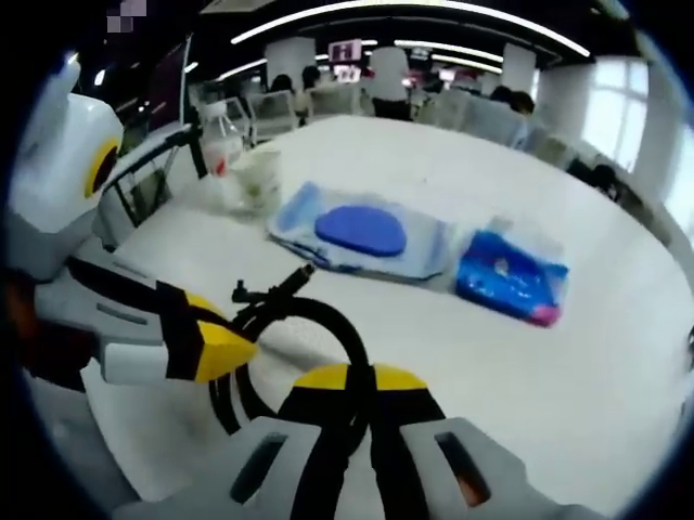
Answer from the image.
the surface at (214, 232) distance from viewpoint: 291 mm.
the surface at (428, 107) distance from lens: 2475 mm.
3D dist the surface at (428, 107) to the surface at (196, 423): 3431 mm.
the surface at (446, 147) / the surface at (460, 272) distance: 501 mm.
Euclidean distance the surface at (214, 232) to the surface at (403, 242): 268 mm.
